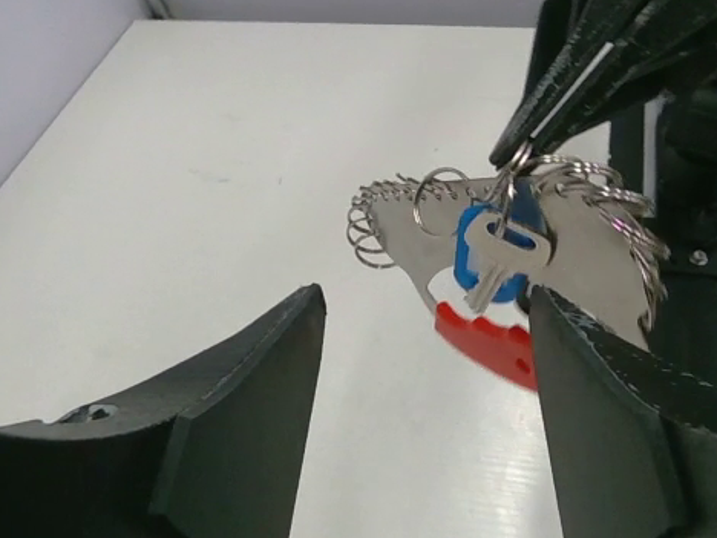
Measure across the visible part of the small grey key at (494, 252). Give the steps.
Physical span: about 1.9 cm
Opposite edges: (472, 221), (511, 276)
Apparent span = sqrt((511 - 472)^2 + (276 - 221)^2) = 67 px
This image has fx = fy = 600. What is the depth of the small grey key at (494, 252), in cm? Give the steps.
Distance = focal length * physical span / apparent span = 600 * 1.9 / 67 = 17.0 cm
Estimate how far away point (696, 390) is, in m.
0.08
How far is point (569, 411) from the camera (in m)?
0.11
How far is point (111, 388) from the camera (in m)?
0.53
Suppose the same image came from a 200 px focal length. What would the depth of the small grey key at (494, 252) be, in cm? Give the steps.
Distance = focal length * physical span / apparent span = 200 * 1.9 / 67 = 5.7 cm
